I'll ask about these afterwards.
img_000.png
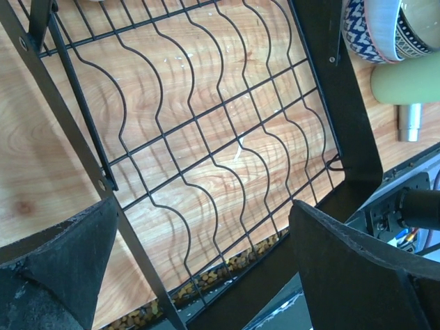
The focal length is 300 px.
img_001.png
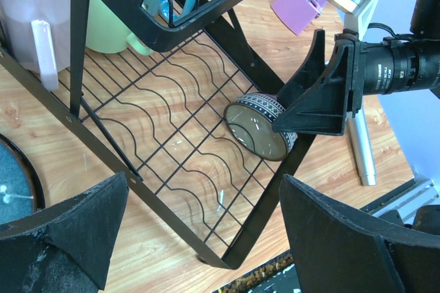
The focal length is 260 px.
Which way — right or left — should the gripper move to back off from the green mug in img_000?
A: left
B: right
A: left
